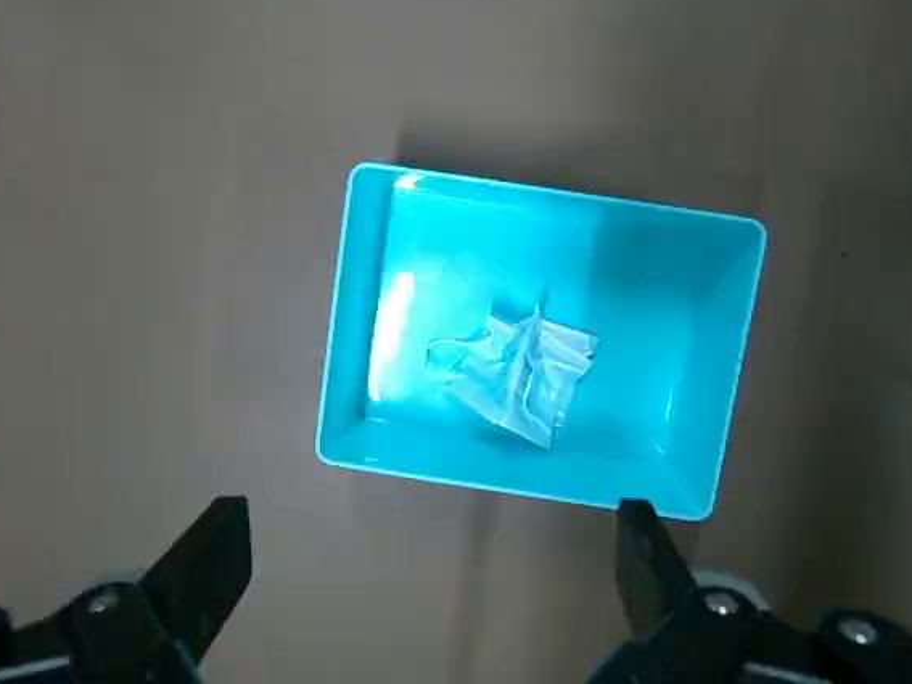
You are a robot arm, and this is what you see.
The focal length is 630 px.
How far forward is the used mask, measured from the fingertips along where the gripper points?
I'd say 376 mm.
What is the lateral distance, with direction, from the gripper tips to the blue box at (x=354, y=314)?
That's 98 mm to the left.
How far forward until the jaws are level with the blue box?
382 mm.
Are the gripper and the used mask aligned to within 20 mm?
no
